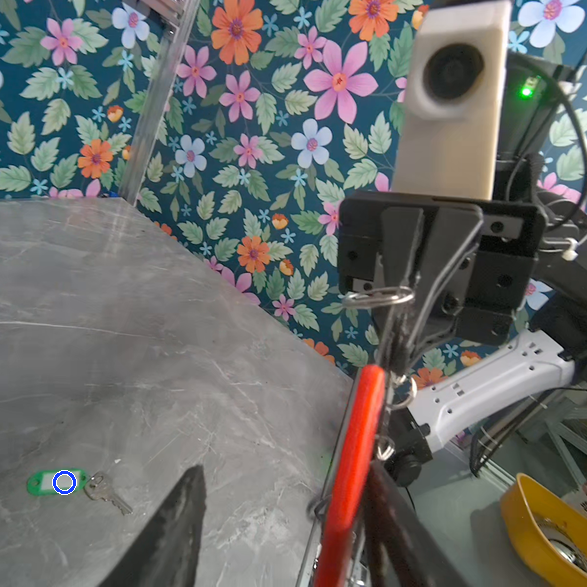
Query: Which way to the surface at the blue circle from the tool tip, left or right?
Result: Left, no doubt.
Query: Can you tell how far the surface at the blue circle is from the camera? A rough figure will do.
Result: About 32 centimeters.
